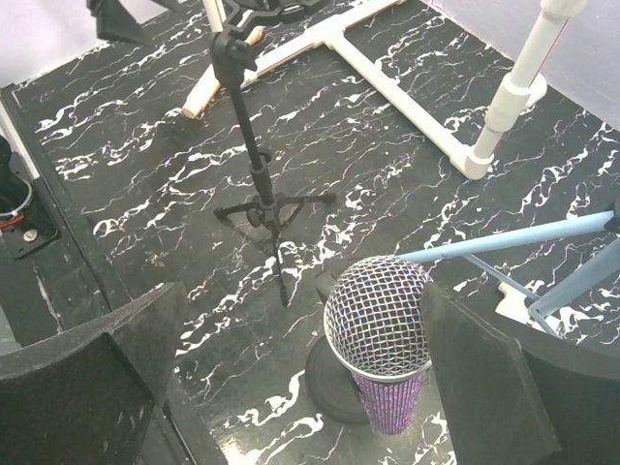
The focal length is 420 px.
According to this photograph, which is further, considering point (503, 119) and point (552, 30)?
point (503, 119)

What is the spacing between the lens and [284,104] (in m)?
0.690

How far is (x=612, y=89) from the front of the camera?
60.2 centimetres

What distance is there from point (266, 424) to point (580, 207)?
496 millimetres

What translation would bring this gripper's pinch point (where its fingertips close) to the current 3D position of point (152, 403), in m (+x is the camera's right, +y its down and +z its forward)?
(-0.042, 0.028, -0.032)

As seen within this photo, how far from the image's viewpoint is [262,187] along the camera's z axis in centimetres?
45.7

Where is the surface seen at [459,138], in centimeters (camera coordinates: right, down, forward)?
(22.5, -14.2, 63.5)

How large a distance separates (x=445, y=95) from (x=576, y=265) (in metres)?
0.324

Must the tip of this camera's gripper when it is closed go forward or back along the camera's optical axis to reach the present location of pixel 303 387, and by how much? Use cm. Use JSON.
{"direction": "forward", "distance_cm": 33.7}

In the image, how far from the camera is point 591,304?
50.7 cm

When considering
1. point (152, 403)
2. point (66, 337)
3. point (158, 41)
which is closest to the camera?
point (66, 337)

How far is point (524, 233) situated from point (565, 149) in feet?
1.156

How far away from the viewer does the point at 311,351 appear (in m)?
0.499

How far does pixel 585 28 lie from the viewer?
585 millimetres

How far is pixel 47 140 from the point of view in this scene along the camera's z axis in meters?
0.691

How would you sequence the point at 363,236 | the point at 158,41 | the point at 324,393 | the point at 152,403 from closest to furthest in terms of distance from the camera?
the point at 152,403, the point at 324,393, the point at 363,236, the point at 158,41

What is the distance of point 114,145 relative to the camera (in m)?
0.674

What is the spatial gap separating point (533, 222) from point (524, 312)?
13.9 cm

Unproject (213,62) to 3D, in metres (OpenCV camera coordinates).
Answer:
(-0.072, -0.126, 0.311)

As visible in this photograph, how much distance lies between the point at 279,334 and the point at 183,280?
15.1 cm

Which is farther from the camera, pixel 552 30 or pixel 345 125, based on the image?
pixel 345 125

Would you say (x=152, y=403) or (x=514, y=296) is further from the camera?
(x=514, y=296)

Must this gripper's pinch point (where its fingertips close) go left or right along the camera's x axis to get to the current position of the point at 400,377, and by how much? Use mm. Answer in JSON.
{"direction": "right", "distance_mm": 37}

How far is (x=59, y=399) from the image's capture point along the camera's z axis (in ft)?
0.240

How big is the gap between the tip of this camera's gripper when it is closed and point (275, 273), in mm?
408

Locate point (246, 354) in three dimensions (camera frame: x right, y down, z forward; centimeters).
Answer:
(-7.7, 14.8, 50.8)

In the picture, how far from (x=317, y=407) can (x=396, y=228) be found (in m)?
0.252
